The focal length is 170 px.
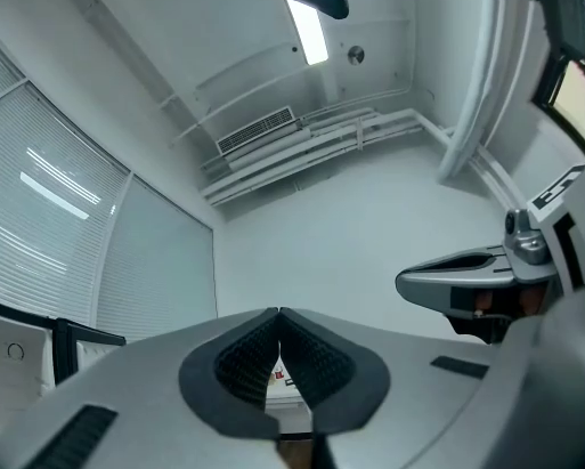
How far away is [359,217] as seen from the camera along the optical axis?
1.776m

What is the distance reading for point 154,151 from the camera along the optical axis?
1.240 m

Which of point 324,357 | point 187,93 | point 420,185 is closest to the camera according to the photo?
point 324,357

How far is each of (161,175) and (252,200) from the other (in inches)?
47.37

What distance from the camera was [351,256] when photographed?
5.419 feet

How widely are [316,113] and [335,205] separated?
3.631 ft

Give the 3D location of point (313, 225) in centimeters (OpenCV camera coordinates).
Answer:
(22.6, -9.9, 188.6)

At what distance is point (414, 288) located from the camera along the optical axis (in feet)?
0.468

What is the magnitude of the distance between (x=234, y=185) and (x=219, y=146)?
490 millimetres

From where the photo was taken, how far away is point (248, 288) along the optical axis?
1787 millimetres

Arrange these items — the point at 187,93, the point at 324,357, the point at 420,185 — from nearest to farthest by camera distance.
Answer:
1. the point at 324,357
2. the point at 187,93
3. the point at 420,185

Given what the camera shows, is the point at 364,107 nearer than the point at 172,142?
No

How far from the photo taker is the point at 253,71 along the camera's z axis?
138.2 centimetres

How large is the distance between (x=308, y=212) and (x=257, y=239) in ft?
2.217

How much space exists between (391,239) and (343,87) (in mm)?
1912

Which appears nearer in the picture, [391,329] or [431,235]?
[391,329]

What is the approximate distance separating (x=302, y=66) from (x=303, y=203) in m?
1.445

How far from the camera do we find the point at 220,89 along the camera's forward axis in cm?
146.0

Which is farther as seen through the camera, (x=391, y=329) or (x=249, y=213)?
(x=249, y=213)

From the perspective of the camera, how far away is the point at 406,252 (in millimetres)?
1516

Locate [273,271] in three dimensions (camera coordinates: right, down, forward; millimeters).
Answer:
(-201, 389, 1801)

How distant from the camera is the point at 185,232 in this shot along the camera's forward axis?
1.447 meters

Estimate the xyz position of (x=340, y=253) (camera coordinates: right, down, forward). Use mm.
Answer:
(473, 194, 1690)
